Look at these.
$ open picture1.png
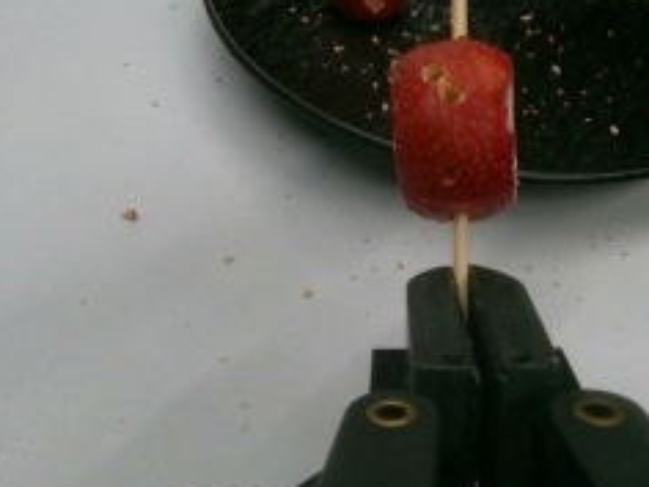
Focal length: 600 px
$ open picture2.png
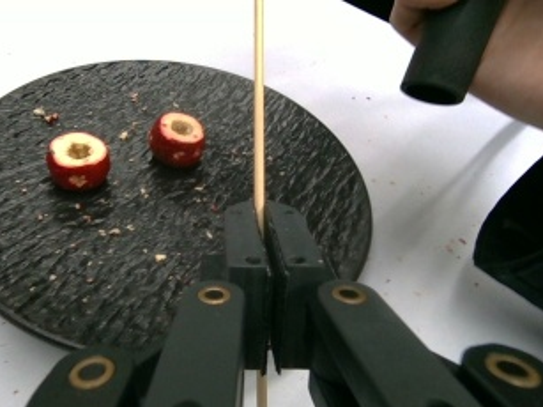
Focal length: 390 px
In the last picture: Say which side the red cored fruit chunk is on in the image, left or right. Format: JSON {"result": "left"}
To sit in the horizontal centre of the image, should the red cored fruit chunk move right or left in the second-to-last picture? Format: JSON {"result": "left"}
